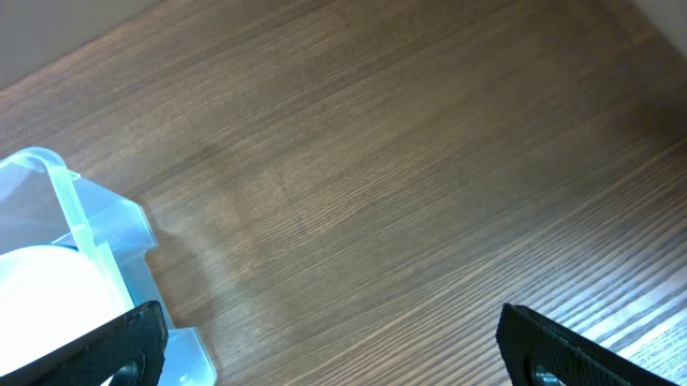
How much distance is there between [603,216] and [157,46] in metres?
0.58

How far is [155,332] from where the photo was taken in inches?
3.51

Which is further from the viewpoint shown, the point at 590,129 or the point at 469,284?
the point at 590,129

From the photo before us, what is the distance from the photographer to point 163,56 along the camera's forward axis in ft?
1.49

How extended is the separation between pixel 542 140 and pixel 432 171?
132 millimetres

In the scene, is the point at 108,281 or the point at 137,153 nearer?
the point at 108,281

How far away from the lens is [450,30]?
435 millimetres

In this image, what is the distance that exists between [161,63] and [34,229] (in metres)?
0.24

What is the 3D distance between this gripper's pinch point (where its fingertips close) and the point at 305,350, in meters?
0.30

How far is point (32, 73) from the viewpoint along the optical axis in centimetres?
45.9

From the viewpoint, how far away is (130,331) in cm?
7.8

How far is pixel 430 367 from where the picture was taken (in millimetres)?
355

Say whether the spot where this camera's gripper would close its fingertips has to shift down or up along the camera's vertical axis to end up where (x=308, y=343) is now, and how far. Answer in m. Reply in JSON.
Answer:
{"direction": "down", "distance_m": 0.126}

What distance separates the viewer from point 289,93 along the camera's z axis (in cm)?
43.1

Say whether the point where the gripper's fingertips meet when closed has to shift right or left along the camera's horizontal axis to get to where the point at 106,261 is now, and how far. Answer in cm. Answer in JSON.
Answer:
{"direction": "left", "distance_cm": 19.1}

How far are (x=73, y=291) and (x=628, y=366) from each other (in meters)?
0.40

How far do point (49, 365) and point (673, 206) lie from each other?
20.30 inches

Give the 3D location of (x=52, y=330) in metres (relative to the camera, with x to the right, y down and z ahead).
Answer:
(-0.269, 0.130, 0.322)

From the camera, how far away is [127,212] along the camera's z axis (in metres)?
0.37

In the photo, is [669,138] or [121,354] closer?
[121,354]

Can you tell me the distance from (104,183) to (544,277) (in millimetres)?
516

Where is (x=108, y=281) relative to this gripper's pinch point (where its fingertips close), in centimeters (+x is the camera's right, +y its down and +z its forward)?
(-18.2, 3.6, 17.7)

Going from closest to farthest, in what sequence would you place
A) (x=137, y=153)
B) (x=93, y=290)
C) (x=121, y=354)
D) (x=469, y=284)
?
(x=121, y=354) < (x=93, y=290) < (x=469, y=284) < (x=137, y=153)

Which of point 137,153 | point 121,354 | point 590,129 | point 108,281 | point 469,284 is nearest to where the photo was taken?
point 121,354

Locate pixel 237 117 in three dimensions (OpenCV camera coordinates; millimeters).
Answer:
(-126, -92, 428)

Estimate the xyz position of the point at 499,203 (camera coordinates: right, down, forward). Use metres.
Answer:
(0.177, 0.013, 0.385)

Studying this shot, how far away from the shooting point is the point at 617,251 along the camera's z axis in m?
0.37
